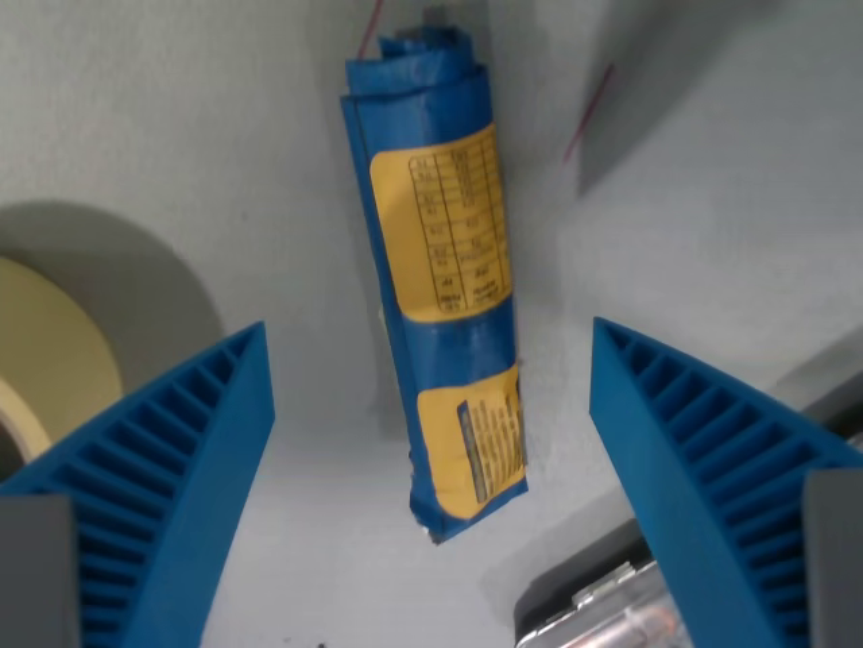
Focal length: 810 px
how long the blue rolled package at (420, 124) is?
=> ~5.8 in.
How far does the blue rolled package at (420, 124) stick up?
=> ~1.2 in.
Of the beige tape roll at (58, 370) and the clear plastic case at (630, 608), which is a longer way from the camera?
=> The clear plastic case.
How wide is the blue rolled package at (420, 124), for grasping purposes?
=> ~1.4 in.
